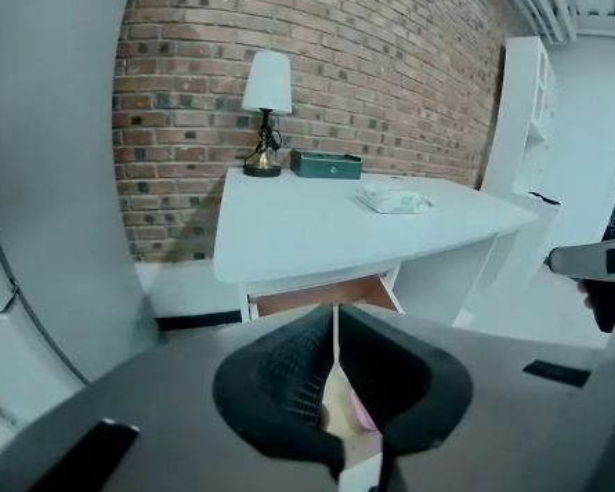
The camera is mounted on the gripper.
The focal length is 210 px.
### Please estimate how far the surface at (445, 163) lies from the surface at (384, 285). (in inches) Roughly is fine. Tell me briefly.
Straight line: 46 inches.

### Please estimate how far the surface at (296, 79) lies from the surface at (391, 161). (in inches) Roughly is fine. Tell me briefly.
Straight line: 25 inches.

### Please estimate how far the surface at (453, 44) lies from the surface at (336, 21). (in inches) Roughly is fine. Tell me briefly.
Straight line: 34 inches.

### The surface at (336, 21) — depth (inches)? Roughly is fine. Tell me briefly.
21 inches or so.

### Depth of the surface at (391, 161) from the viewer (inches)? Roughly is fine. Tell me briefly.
It's 39 inches away.

